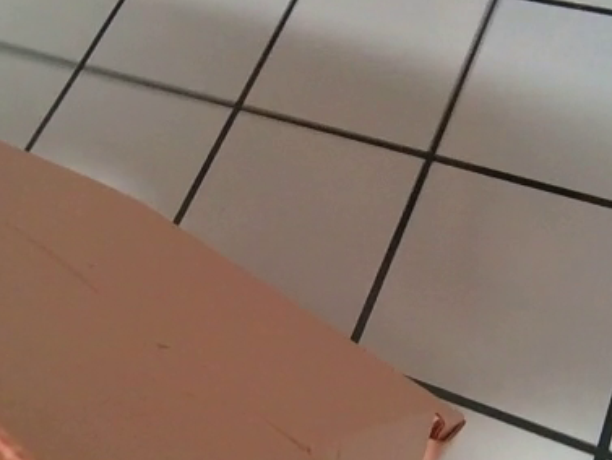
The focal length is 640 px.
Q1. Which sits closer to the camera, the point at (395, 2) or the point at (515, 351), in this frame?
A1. point at (515, 351)

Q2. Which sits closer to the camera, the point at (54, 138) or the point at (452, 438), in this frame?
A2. point at (452, 438)

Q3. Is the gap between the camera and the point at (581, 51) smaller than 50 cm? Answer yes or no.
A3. Yes

